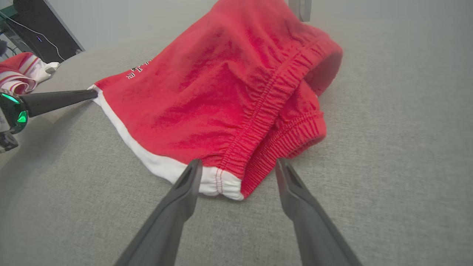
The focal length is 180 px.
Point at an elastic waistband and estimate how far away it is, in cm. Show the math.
Location: (266, 111)
Edge pixels: (218, 167), (328, 36)
Span in the image = √((328 - 218)² + (167 - 36)²) = 171 px
Actual span ≈ 12.1 cm
Depth = focal length × actual span / span in the image = 180 × 12.1 / 171 = 12.7 cm
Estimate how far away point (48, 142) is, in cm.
22.5
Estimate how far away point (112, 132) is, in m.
0.206
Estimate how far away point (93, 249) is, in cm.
14.2
